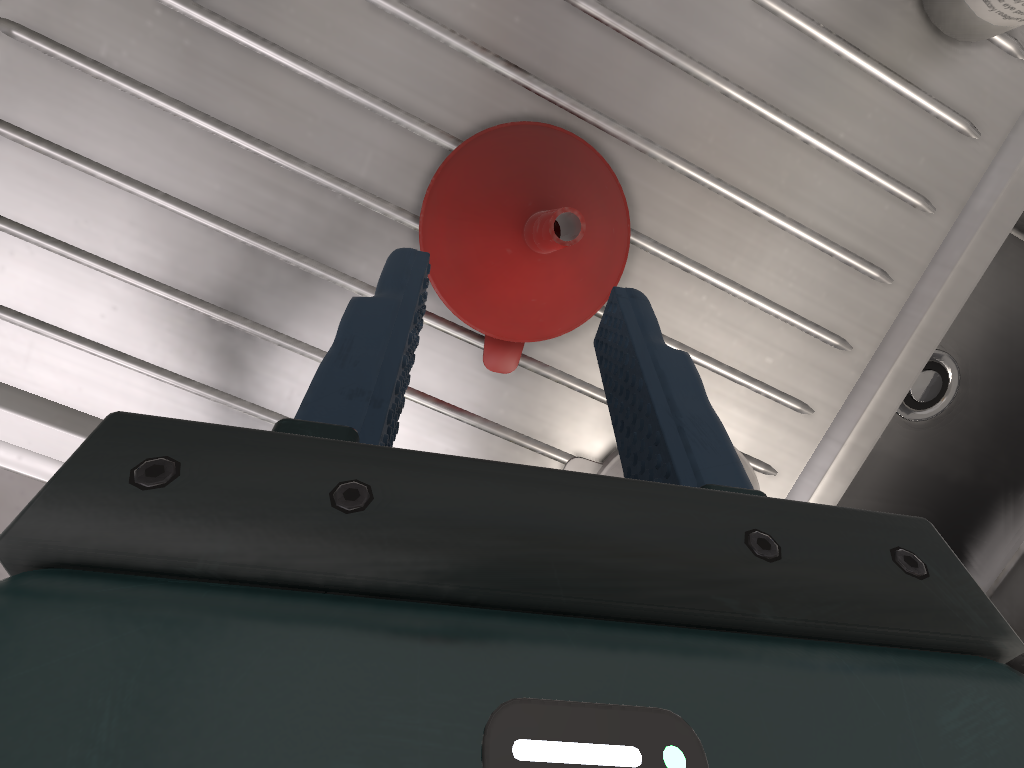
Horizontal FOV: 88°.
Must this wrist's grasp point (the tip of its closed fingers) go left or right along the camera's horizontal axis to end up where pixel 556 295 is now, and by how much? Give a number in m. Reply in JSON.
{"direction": "right", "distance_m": 0.020}

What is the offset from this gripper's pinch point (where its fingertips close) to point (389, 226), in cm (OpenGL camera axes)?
(-6.8, 6.1, -13.4)

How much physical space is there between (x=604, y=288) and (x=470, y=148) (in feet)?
0.327

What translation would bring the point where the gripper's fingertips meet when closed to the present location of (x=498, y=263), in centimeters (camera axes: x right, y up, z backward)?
(-0.7, 3.1, -8.9)

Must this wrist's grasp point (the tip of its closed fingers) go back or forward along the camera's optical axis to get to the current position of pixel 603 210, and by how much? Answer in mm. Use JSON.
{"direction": "forward", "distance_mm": 107}

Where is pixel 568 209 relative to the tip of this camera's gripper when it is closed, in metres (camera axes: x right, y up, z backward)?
(0.017, 0.032, -0.017)

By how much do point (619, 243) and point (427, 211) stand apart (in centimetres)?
10.2

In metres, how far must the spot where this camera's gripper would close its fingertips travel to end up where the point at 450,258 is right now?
0.124

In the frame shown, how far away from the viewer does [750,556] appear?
0.210 ft

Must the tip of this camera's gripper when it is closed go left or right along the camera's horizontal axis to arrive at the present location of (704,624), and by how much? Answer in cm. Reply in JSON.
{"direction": "right", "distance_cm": 1.9}

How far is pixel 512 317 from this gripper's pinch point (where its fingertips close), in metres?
0.123

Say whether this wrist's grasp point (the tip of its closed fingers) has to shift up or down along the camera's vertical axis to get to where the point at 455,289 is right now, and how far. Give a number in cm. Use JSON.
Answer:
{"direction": "up", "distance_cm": 2.5}

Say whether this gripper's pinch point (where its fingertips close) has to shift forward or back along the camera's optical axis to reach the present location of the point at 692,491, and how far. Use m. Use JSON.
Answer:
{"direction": "back", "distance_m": 0.080}

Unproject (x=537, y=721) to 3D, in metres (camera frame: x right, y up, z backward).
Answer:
(0.002, -0.028, -0.044)

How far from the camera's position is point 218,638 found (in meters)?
0.045

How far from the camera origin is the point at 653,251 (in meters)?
0.298

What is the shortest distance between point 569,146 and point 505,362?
0.389 feet

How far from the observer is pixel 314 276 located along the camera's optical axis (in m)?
0.288

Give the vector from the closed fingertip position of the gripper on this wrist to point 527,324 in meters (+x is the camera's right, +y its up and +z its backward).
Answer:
(0.007, 0.007, -0.129)

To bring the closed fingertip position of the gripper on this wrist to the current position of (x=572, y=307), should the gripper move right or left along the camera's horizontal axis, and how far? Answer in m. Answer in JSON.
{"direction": "right", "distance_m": 0.030}
